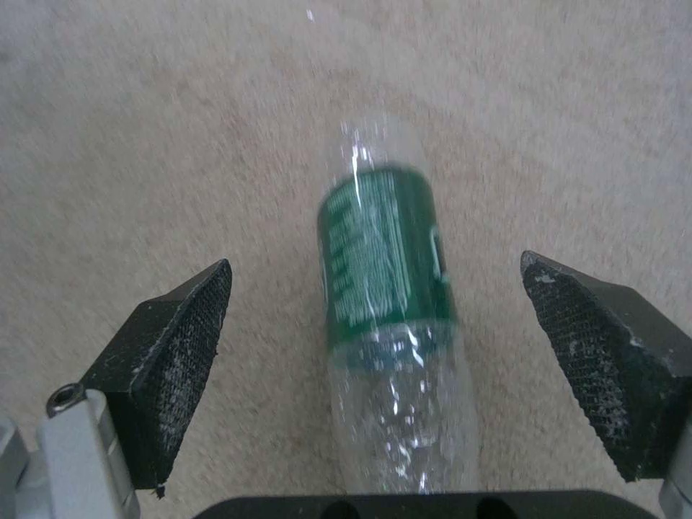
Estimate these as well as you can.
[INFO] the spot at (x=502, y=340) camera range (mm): 200
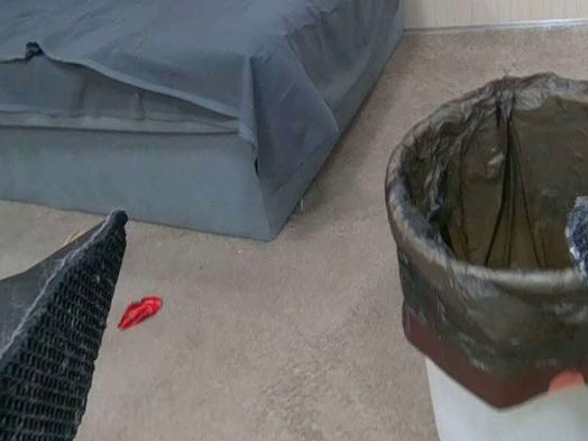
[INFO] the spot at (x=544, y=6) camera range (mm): 1219
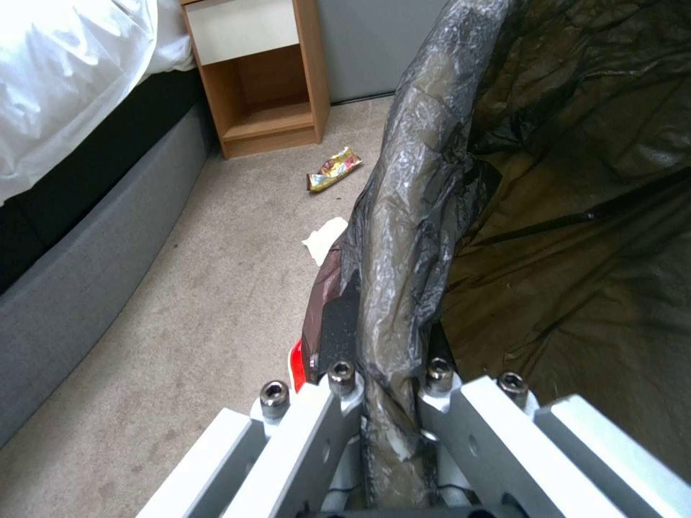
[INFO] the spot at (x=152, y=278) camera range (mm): 861
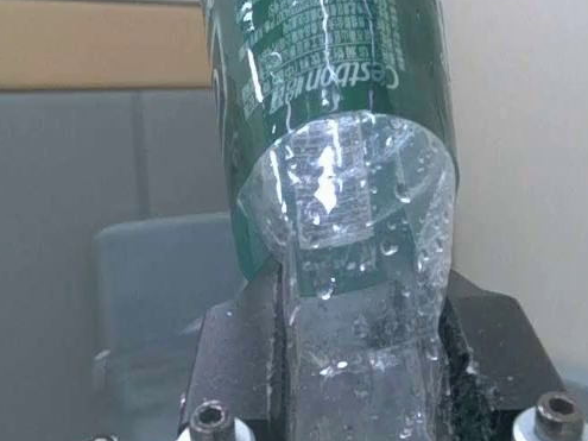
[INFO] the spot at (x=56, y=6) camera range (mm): 1560
